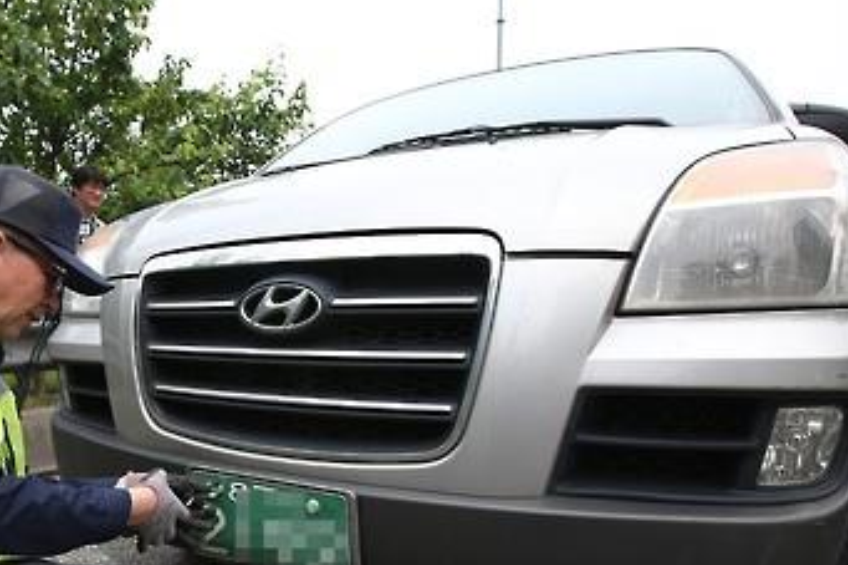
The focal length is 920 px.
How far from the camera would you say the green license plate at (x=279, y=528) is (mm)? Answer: 1846 mm
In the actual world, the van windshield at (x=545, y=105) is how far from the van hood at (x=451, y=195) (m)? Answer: 1.038 m
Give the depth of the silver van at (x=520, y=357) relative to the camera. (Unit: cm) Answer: 164.8 cm
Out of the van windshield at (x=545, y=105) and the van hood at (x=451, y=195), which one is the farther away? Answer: the van windshield
